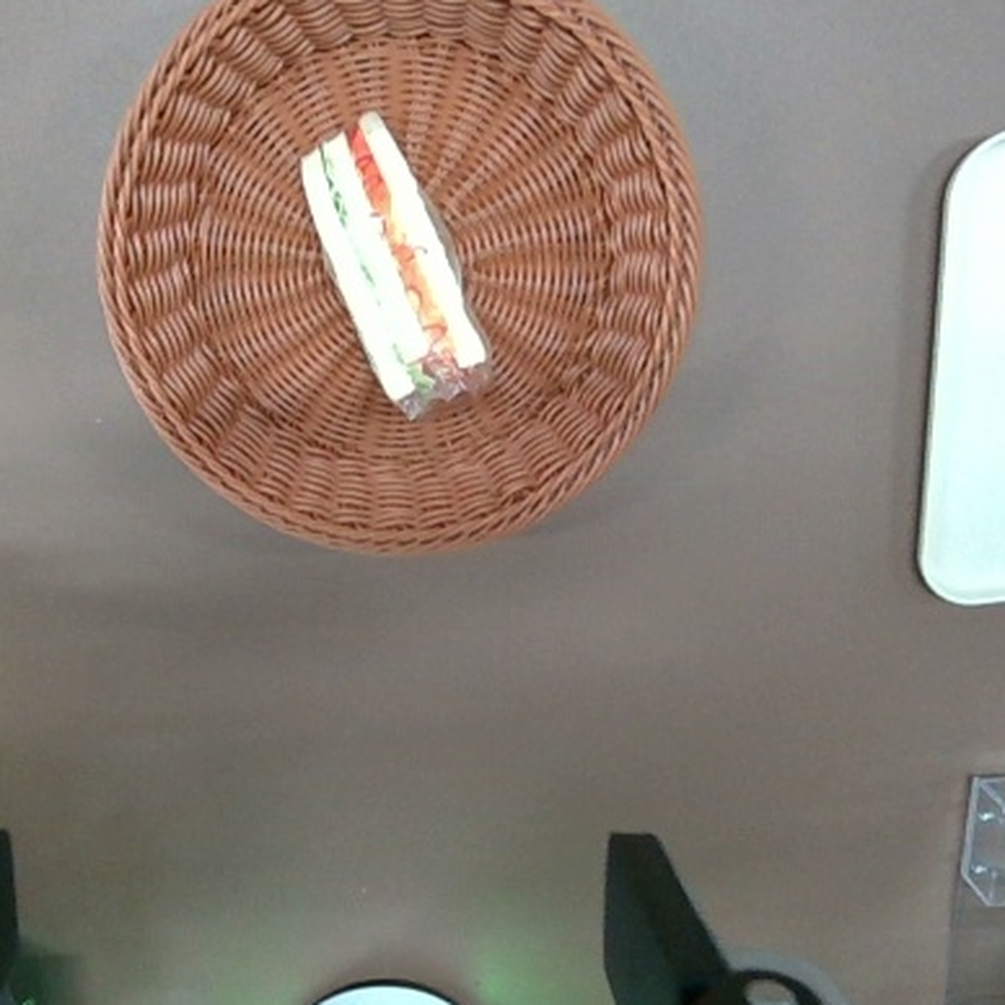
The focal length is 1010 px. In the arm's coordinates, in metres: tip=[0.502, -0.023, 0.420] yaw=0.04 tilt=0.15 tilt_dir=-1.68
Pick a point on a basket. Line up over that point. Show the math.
Basket: pixel (527, 112)
Where the gripper would land: (381, 392)
Gap right in the picture ≈ 0.075 m
Gap up in the picture ≈ 0.141 m
Picture right, in the arm's axes = (cos(yaw), sin(yaw)) = (cos(0.04), sin(0.04)) = (0.999, 0.040)
Picture up, in the arm's axes = (-sin(yaw), cos(yaw)) = (-0.040, 0.999)
Move = gap right · picture right + gap up · picture up = 0.075 · (0.999, 0.040) + 0.141 · (-0.040, 0.999) = (0.069, 0.144) m
Goal = tip + move = (0.502, -0.023) + (0.069, 0.144) = (0.571, 0.121) m
Distance to move = √(0.069² + 0.144²) = 0.160 m
Already lined up (within 0.02 m)? 0.160 ≥ 0.02, so no
